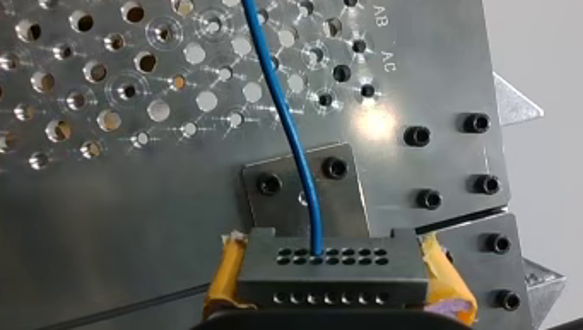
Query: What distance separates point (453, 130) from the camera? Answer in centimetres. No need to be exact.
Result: 24cm
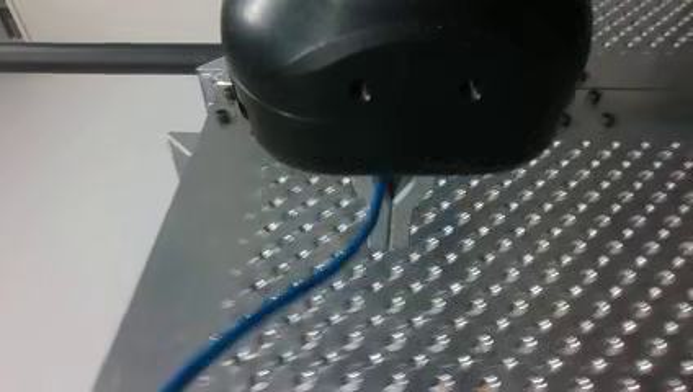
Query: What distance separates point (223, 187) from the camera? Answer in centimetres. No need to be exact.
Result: 31cm
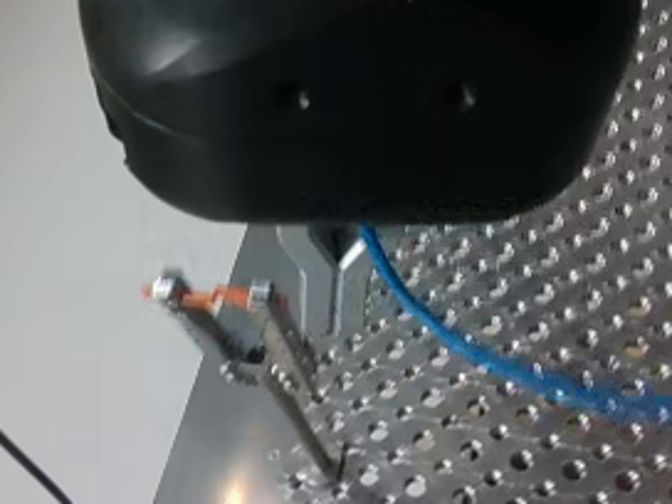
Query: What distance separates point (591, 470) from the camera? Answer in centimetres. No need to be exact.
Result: 31cm
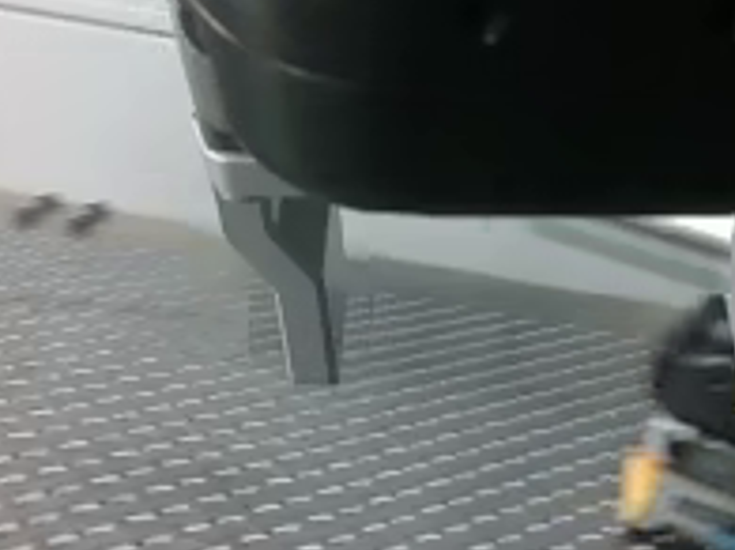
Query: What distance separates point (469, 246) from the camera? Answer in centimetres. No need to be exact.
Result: 117cm
